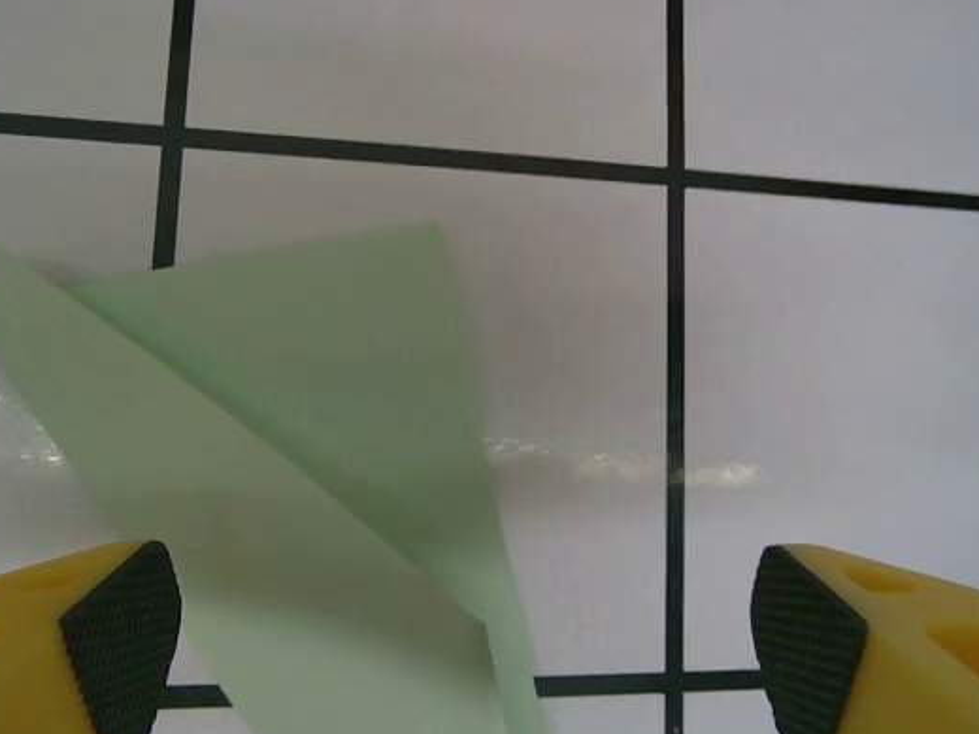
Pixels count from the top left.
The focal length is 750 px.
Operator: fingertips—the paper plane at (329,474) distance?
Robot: ~50 millimetres.
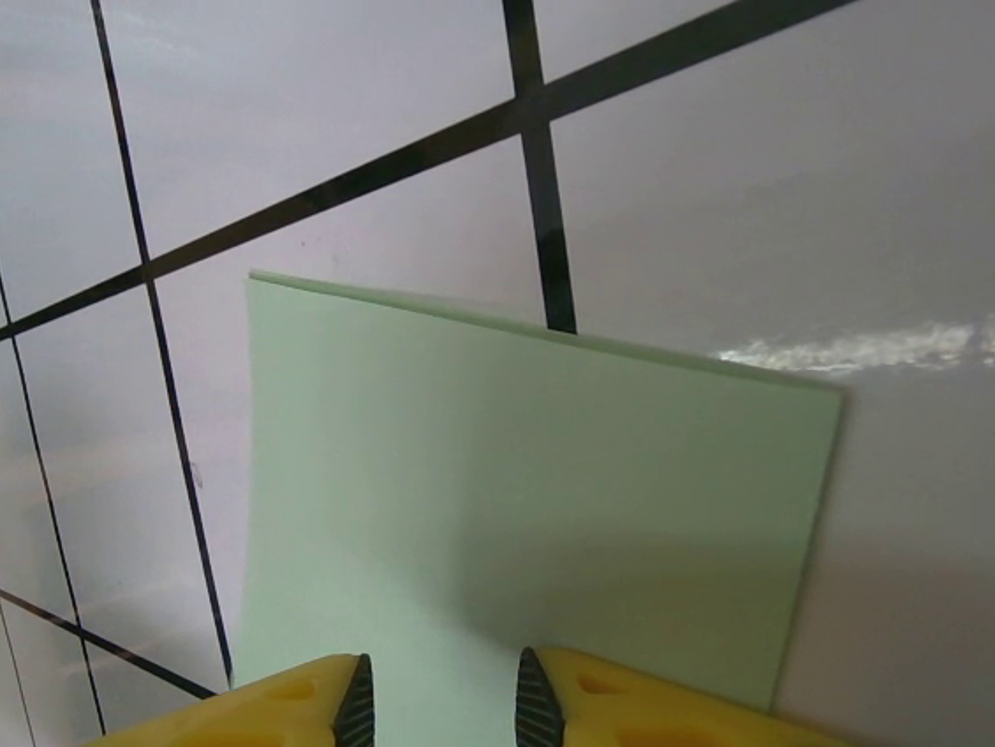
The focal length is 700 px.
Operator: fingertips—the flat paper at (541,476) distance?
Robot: ~31 millimetres.
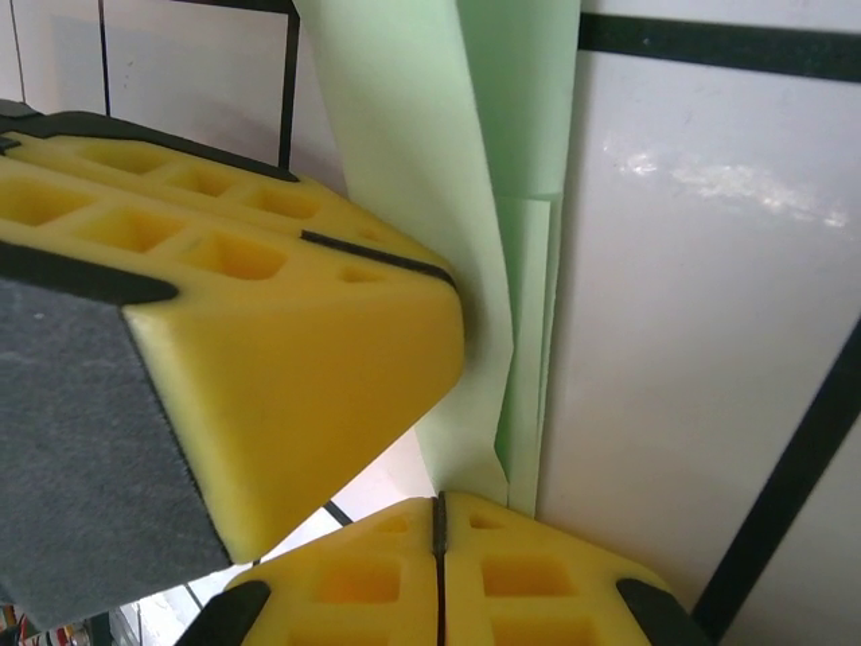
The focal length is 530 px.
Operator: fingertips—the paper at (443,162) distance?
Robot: ~61 millimetres.
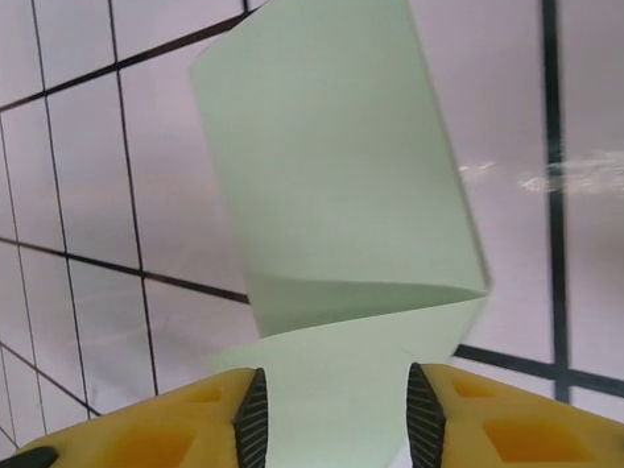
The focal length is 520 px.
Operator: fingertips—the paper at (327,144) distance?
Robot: ~82 millimetres.
